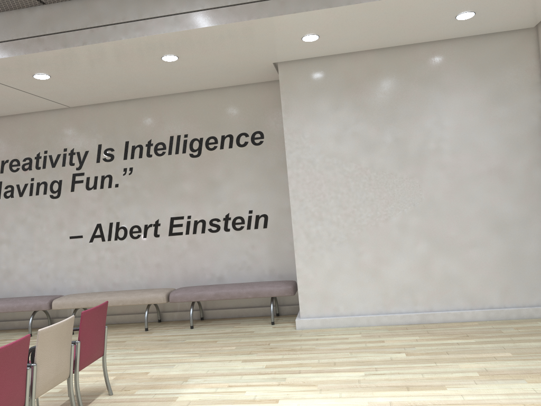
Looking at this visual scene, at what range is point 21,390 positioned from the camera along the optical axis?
128 inches

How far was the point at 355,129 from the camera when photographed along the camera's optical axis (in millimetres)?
6035

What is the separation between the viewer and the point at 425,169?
5.90 m

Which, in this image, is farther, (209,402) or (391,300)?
(391,300)

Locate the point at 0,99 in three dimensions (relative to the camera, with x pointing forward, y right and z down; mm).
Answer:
(6720, -3868, -1488)

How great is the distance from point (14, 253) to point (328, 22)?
6.23m

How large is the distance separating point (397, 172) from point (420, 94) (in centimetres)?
102

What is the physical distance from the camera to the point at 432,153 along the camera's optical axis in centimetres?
589

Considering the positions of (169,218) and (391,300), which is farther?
(169,218)

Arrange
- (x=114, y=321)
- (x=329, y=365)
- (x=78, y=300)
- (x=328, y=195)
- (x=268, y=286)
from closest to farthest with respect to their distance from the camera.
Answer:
1. (x=329, y=365)
2. (x=328, y=195)
3. (x=268, y=286)
4. (x=78, y=300)
5. (x=114, y=321)

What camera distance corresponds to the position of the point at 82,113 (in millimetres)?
7543

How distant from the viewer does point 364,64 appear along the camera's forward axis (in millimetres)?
6012

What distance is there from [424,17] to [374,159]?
1.77 m

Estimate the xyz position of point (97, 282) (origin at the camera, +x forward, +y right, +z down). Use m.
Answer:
(7.52, -2.78, 1.27)

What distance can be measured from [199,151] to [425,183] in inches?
133

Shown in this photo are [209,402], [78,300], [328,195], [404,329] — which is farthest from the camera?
[78,300]

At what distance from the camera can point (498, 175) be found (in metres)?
5.77

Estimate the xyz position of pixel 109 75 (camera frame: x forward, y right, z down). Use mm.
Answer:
(6040, -2081, -1650)

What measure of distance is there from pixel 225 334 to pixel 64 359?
2731mm

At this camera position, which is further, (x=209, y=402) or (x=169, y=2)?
(x=169, y=2)

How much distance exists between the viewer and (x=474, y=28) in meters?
5.51

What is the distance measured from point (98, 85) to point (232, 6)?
8.67 ft

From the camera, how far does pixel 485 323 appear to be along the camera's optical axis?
563cm
